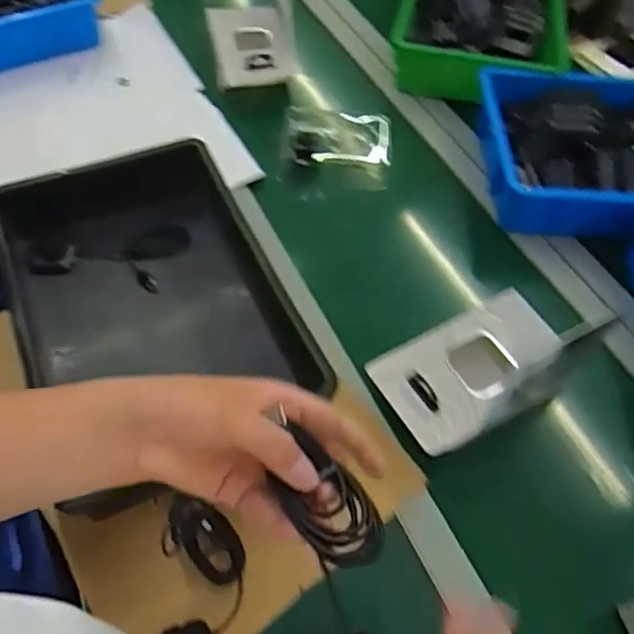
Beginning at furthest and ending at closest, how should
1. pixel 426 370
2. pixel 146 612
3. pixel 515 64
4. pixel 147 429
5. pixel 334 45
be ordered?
1. pixel 334 45
2. pixel 515 64
3. pixel 426 370
4. pixel 146 612
5. pixel 147 429

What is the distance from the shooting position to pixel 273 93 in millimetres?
1026

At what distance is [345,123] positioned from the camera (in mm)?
928

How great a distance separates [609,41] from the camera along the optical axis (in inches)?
46.65

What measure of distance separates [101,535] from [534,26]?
40.56 inches

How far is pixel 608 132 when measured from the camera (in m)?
0.874

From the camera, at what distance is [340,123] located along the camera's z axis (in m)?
0.929

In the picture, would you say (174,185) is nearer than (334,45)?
Yes

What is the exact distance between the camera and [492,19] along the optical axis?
3.398ft

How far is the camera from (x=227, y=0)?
1.209 metres

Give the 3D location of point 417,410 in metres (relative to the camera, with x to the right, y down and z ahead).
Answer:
(0.105, 0.097, 0.660)

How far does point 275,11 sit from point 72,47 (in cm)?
35.9

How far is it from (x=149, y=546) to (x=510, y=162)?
0.636 m

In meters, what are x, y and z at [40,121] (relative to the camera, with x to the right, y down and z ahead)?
(-0.452, -0.320, 0.985)

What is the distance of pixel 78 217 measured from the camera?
0.798 meters

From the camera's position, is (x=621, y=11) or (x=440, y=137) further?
(x=621, y=11)

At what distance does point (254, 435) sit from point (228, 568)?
0.327 meters

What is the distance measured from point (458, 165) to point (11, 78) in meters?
0.758

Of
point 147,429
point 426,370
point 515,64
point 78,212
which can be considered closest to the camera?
point 147,429

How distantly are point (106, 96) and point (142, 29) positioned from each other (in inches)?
6.73

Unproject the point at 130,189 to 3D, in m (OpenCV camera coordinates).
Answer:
(-0.244, -0.168, 0.797)

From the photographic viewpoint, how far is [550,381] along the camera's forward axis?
27.35 inches
